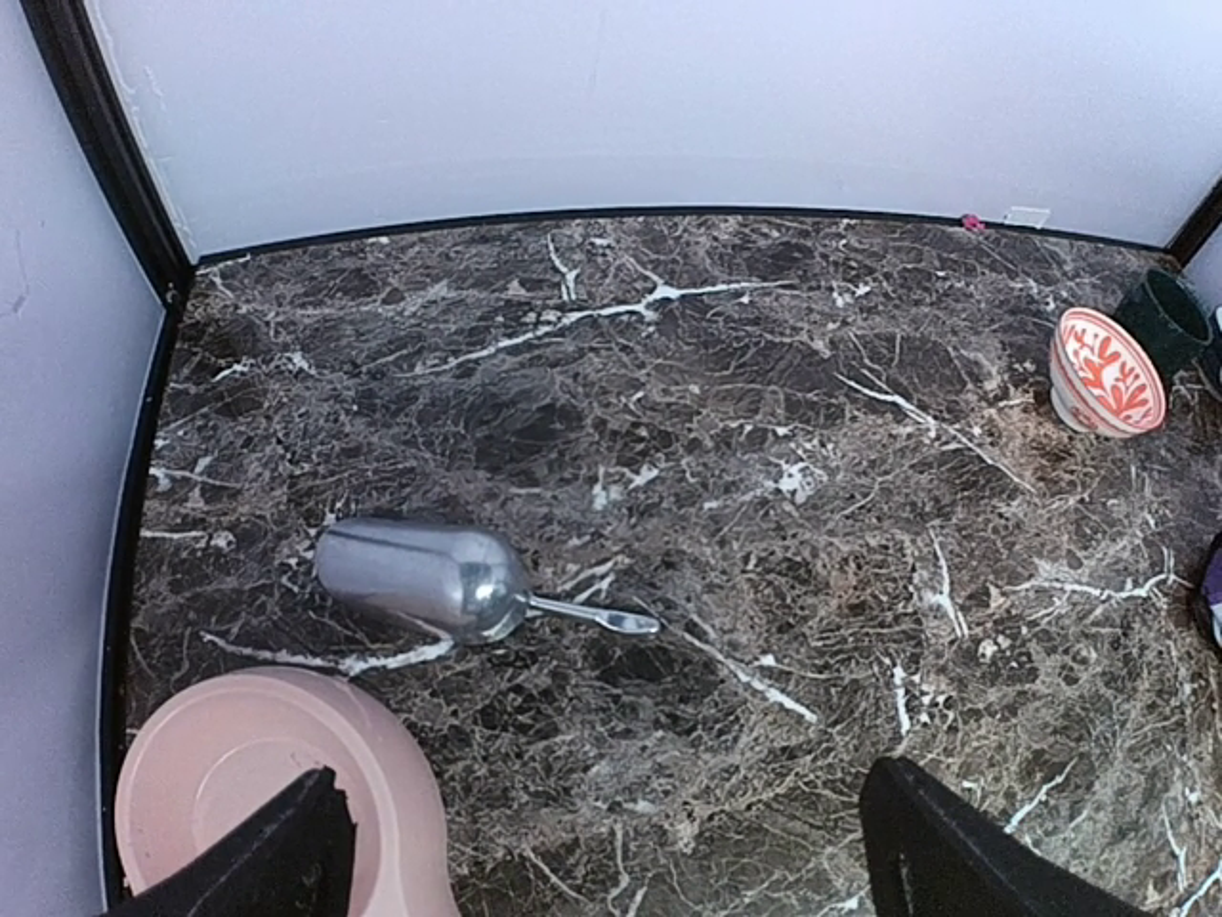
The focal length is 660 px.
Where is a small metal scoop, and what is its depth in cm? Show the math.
Pixel: (451, 581)
Opposite edges: (473, 642), (502, 539)
Size in pixels = √((502 − 473)² + (642 − 539)²) = 107 px
True size ≈ 5.2 cm
Distance = focal length × true size ÷ size in pixels = 660 × 5.2 ÷ 107 = 32.1 cm
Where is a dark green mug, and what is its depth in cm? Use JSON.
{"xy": [1148, 304], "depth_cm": 40.5}
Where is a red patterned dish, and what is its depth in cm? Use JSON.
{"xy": [1100, 377], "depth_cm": 42.9}
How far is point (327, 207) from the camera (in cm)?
46.0
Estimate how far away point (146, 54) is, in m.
0.309
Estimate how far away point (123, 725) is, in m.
0.287
